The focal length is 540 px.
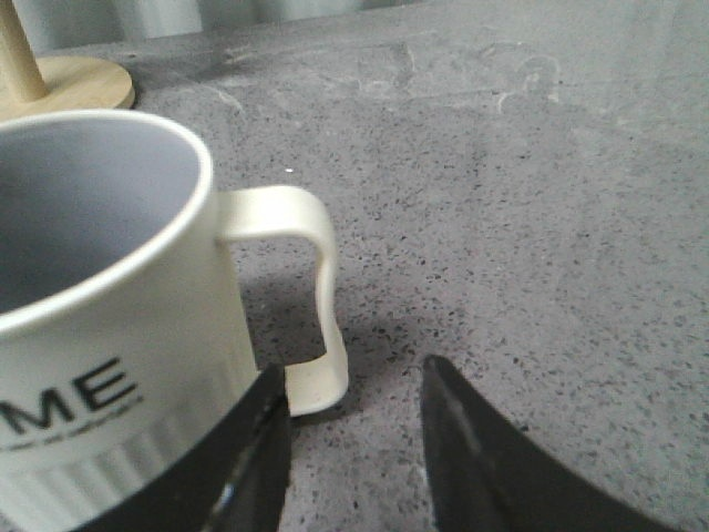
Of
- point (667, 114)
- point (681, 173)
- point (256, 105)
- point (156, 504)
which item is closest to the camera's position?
point (156, 504)

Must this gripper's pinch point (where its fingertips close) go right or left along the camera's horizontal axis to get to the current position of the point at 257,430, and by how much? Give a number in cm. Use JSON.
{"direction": "left", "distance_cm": 1.9}

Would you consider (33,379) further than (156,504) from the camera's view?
Yes

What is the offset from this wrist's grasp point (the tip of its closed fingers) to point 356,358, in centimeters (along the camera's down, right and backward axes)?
(0.4, -0.2, -7.0)

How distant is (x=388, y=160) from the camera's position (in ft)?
0.950

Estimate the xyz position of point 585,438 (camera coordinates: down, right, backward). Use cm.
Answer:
(5.3, 6.6, -15.9)

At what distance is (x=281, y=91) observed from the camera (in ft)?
1.213

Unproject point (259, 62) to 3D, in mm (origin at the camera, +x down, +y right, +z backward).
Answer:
(-145, -75, -413)

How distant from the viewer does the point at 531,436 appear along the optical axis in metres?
0.082

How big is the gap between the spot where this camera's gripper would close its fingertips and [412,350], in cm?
7.4

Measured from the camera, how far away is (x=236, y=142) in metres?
0.317

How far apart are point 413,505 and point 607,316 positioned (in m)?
0.099

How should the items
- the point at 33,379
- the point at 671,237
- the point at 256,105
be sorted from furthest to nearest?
the point at 256,105 → the point at 671,237 → the point at 33,379

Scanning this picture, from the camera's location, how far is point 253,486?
93 mm

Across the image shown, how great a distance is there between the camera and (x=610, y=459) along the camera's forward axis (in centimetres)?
15.4

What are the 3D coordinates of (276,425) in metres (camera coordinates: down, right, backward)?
(0.035, -0.017, -0.111)

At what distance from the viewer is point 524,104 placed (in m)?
0.328

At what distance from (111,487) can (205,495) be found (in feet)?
0.178

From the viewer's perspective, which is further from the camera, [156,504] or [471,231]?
[471,231]

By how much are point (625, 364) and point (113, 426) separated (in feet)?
0.503

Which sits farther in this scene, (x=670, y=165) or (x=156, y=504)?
(x=670, y=165)

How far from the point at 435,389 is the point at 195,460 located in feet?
0.153

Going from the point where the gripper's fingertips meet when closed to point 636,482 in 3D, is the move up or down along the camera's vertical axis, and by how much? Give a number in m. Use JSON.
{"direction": "down", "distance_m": 0.030}

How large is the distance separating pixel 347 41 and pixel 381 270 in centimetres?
27.7

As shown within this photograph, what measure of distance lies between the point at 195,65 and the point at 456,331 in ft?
1.058

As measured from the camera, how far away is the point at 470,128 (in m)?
0.310

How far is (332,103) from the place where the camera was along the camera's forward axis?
1.140ft
